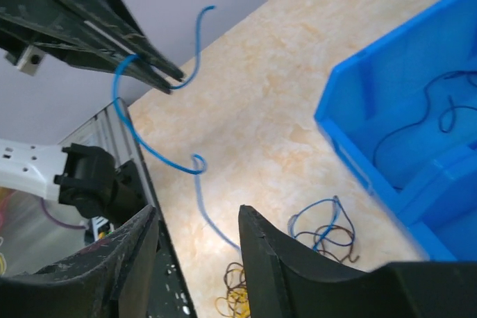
> Is the three-compartment blue bin located at (409, 112) less than 58 centimetres away from the gripper tips or not?
Yes.
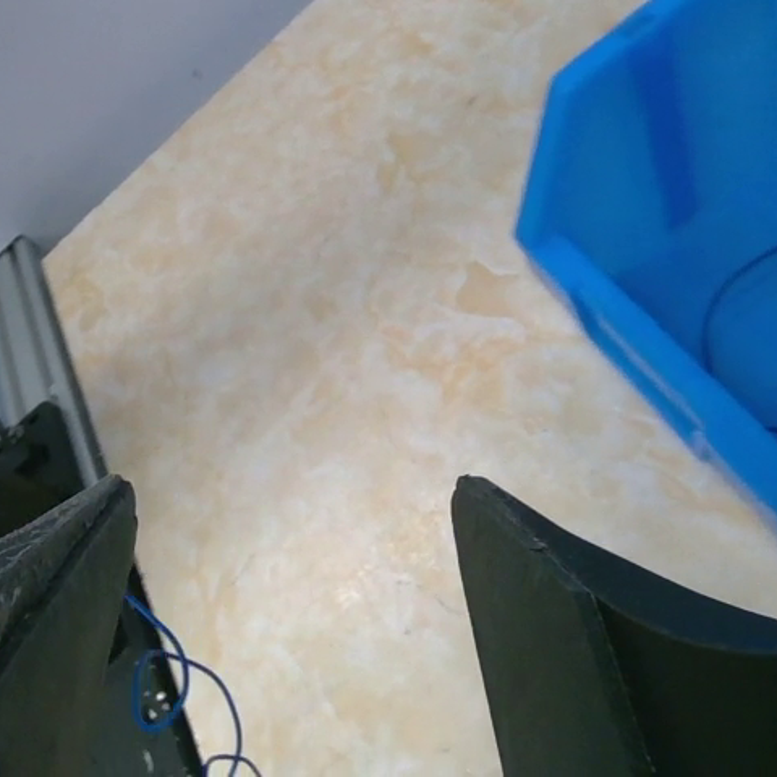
> Is the three-compartment blue bin located at (761, 225) less than 14 centimetres away from the gripper tips or not?
No.
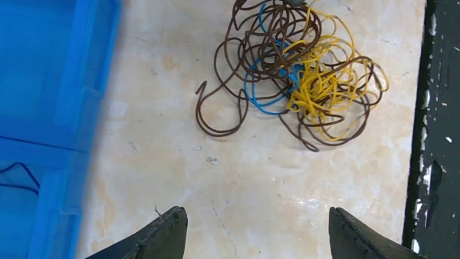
> Is the blue three-compartment plastic bin located at (20, 43) less than 38 centimetres away from the gripper tips or not?
Yes.
